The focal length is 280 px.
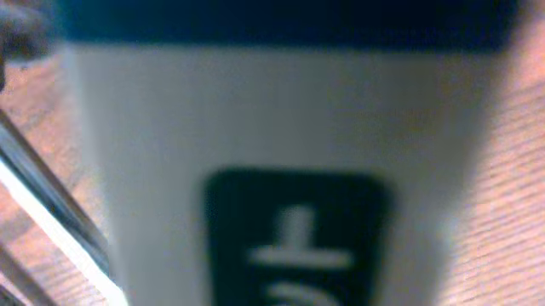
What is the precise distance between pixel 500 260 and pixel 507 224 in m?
0.016

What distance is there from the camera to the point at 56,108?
89 mm

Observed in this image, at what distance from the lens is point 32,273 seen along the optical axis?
4.50 inches

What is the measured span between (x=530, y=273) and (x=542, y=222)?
2.3 centimetres

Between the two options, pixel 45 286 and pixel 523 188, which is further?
pixel 45 286

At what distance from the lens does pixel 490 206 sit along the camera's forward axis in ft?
0.315

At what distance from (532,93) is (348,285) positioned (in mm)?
80

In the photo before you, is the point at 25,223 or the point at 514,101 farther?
the point at 25,223

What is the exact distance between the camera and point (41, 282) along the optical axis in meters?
0.116

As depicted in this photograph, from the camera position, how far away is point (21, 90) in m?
0.088

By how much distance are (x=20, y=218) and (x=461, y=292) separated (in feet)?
0.577

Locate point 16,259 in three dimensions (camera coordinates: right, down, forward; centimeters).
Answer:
(-10.4, 4.4, 11.2)

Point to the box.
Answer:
[281,127]

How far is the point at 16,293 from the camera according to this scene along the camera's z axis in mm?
118

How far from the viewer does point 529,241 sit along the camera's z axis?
10.1cm

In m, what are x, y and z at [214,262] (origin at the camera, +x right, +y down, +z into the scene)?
(-0.015, 0.029, 0.072)

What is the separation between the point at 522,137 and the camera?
0.087 metres

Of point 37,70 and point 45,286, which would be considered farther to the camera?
point 45,286
